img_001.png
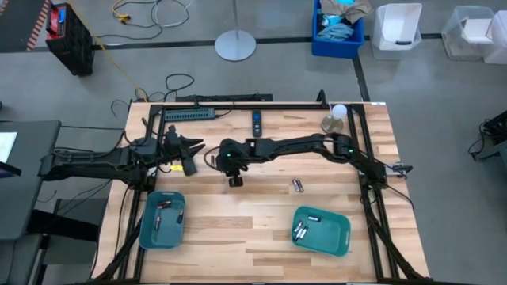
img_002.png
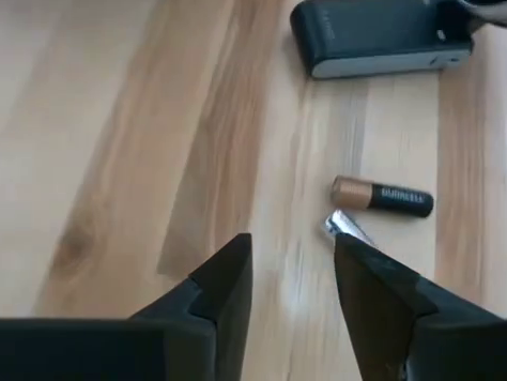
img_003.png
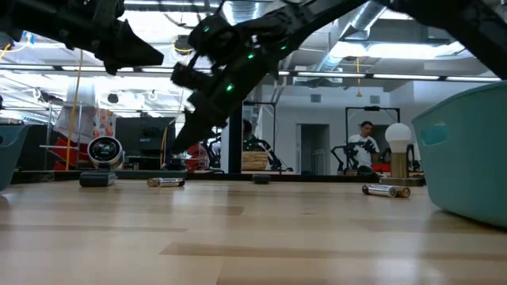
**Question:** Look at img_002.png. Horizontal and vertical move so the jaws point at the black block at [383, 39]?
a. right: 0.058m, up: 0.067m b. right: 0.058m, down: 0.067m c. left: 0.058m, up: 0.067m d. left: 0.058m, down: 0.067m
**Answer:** a

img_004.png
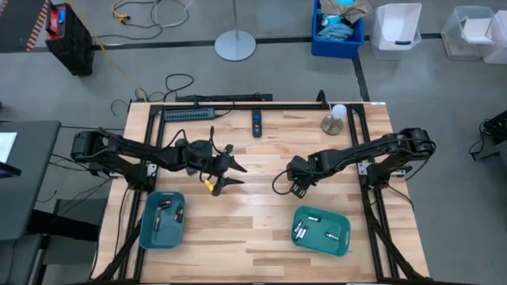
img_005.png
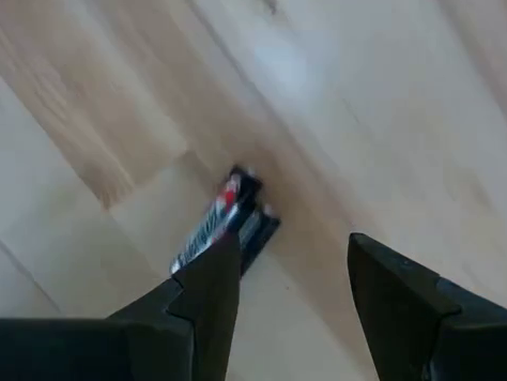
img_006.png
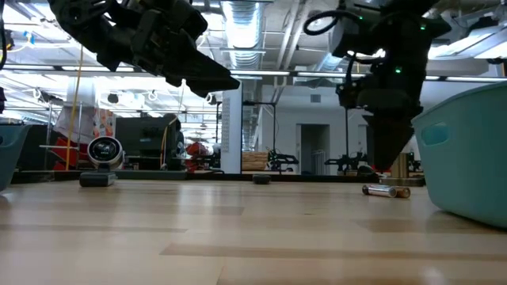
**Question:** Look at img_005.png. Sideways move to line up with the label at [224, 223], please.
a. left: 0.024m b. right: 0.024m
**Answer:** a

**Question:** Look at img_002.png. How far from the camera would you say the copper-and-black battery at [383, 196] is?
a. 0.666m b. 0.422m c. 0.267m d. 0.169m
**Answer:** d

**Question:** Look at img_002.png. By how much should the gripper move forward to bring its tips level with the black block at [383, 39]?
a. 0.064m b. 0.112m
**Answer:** b

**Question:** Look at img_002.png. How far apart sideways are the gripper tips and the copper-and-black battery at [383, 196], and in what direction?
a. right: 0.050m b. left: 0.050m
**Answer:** a

